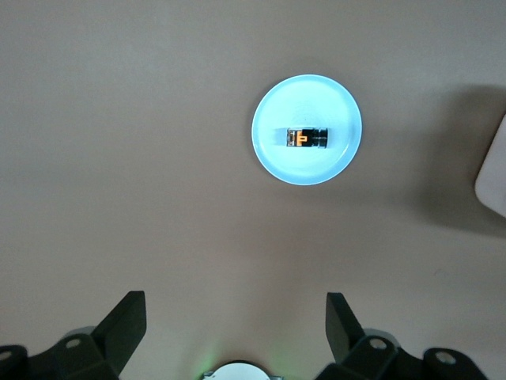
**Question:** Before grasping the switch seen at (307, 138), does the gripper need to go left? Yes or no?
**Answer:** No.

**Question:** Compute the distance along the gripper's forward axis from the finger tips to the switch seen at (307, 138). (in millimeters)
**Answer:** Roughly 350mm.

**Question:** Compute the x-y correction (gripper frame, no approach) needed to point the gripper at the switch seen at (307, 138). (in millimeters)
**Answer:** Right by 94mm, up by 121mm.

